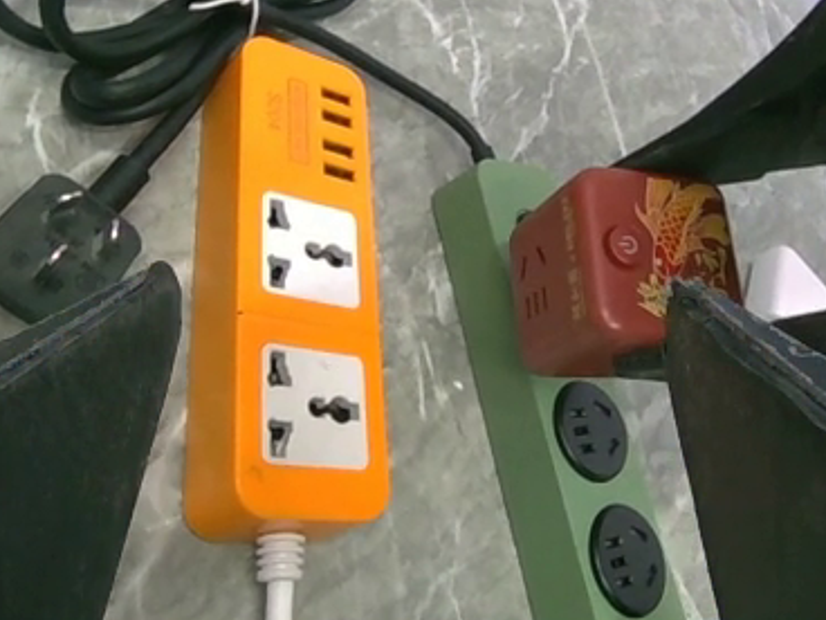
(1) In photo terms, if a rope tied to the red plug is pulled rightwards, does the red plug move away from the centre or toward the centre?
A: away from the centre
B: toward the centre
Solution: A: away from the centre
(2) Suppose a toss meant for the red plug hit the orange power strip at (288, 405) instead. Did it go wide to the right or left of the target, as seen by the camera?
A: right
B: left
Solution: B: left
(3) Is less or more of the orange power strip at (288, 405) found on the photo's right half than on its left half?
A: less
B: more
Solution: A: less
